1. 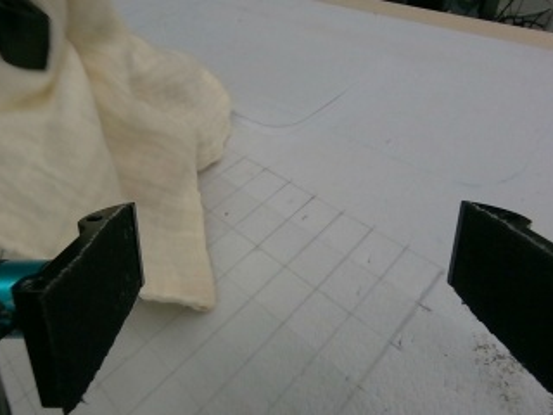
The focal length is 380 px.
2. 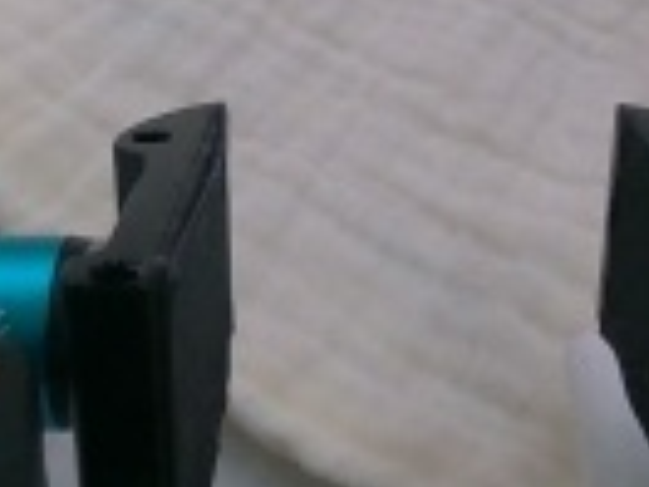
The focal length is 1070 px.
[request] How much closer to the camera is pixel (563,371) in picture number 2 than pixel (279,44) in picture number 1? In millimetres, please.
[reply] 223 mm
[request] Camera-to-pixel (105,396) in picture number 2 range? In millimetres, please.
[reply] 77 mm
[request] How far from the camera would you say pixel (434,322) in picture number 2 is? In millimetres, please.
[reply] 149 mm
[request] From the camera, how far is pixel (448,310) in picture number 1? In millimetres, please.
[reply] 167 mm
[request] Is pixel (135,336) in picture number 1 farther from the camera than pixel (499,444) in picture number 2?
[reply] yes
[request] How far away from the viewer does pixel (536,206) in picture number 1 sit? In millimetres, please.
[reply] 207 mm
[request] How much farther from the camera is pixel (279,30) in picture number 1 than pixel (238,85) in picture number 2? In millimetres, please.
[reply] 224 mm
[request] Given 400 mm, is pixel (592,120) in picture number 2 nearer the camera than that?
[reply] yes
